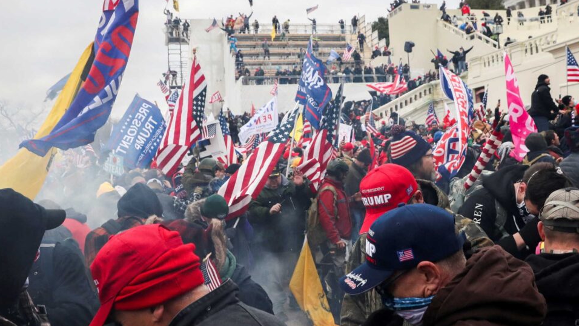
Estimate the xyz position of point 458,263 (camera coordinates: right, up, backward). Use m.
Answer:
(0.57, -0.34, -1.99)

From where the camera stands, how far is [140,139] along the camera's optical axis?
8.72 meters

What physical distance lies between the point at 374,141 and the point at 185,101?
9.52 meters

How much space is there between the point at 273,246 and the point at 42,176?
353 centimetres

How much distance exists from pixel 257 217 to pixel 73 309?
401 centimetres

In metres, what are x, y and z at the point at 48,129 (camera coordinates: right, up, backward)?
(-1.96, 0.27, -4.81)

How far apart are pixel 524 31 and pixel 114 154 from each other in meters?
35.0

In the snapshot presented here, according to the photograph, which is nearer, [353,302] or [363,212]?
[353,302]

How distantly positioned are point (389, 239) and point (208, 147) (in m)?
8.05

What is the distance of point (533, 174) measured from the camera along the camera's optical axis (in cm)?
347

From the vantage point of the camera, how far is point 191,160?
30.6 feet

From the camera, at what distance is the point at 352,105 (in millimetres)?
31766

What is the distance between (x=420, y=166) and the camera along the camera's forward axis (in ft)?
16.1

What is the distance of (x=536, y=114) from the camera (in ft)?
30.7

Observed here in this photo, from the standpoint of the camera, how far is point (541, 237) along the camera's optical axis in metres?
2.91

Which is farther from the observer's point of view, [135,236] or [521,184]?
[521,184]

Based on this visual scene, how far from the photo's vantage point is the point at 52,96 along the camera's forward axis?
27.8 feet

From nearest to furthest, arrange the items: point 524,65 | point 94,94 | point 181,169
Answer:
point 94,94 → point 181,169 → point 524,65

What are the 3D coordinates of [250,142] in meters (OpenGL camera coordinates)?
(-0.92, 0.49, -13.84)

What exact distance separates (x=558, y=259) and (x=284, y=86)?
37.9 meters

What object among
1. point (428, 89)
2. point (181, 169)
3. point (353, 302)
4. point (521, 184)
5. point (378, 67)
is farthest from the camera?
point (378, 67)

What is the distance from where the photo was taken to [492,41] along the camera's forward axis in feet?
120

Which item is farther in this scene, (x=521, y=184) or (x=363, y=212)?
(x=363, y=212)
